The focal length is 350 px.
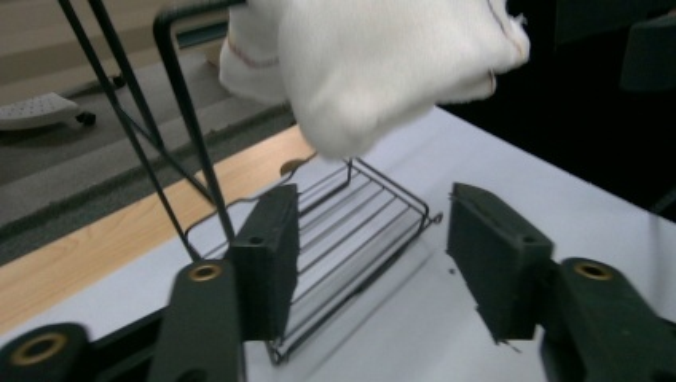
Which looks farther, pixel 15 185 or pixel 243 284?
pixel 15 185

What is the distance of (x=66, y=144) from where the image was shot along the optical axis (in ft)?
4.603

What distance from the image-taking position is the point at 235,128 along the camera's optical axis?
1.540 meters

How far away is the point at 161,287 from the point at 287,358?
0.447 feet

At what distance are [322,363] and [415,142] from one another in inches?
12.83

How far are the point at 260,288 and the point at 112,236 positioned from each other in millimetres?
384

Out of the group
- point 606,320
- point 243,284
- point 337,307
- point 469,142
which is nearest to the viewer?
point 606,320

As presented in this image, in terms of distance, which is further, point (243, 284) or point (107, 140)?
point (107, 140)

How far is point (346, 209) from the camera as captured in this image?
1.312ft

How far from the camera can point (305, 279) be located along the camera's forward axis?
0.333 metres

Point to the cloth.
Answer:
(375, 64)

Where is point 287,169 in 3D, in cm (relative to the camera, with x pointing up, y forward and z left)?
(2.9, 46.0, 6.7)

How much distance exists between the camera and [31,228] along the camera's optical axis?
1113 millimetres

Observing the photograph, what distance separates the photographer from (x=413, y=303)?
1.051ft

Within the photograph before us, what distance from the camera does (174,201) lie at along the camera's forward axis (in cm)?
41.8

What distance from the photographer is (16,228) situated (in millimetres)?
1110

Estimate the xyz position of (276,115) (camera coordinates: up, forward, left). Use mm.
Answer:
(356, 1621, 290)

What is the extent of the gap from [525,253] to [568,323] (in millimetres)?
14
